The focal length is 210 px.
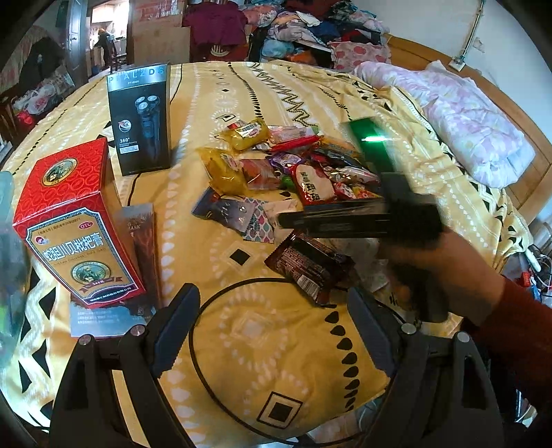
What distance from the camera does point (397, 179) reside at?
0.519 ft

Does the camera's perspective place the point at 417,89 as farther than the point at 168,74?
Yes

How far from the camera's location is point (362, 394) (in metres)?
0.170

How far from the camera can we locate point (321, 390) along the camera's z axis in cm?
17.1

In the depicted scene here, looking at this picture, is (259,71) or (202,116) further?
(259,71)

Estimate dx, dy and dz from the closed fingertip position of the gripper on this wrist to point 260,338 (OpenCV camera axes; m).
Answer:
(-0.014, 0.077, 0.068)

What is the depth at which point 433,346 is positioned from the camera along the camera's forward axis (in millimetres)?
58

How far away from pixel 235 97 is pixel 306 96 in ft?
0.905

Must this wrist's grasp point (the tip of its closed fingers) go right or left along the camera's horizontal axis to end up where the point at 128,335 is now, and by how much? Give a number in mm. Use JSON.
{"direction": "left", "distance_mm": 62}

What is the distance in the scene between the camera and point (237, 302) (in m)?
0.219

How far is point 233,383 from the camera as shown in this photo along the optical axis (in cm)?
16.4

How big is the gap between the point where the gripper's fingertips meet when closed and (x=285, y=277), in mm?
119

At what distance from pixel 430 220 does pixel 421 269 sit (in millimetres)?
52

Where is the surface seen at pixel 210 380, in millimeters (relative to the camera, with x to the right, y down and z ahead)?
(-62, 145, 160)

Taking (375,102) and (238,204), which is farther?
(375,102)

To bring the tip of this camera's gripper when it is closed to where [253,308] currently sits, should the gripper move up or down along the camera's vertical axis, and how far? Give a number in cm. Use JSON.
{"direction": "down", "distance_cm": 5.0}

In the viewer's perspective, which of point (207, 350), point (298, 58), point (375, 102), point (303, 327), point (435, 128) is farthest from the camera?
point (298, 58)

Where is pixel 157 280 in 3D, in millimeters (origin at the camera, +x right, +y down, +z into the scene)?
(-130, 56, 205)

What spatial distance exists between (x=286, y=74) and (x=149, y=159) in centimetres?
90.0

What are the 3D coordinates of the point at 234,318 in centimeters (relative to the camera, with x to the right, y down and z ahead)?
(-4.2, 9.3, 20.7)

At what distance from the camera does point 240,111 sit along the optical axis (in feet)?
1.629

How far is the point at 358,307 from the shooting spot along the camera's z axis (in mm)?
95

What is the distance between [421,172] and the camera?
0.487m

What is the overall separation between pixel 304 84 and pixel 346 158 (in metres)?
0.621

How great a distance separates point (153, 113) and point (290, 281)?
313 millimetres

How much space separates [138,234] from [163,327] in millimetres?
202

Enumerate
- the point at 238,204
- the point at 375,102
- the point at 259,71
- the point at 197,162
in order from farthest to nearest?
1. the point at 259,71
2. the point at 375,102
3. the point at 197,162
4. the point at 238,204
